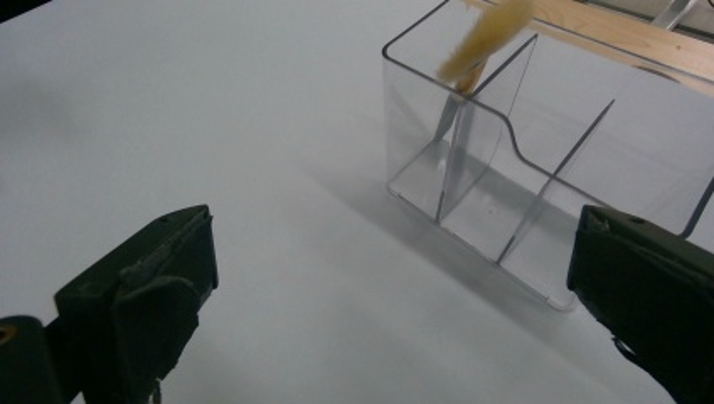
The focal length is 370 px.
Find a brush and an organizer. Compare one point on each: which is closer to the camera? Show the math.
Brush: at (502, 21), depth ~ 9.4 cm
Organizer: at (618, 138), depth ~ 17.4 cm
Depths: 9.4 < 17.4
Closer to the camera: brush
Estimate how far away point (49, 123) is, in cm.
30.4
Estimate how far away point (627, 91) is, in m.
0.152
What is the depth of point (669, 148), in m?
0.159
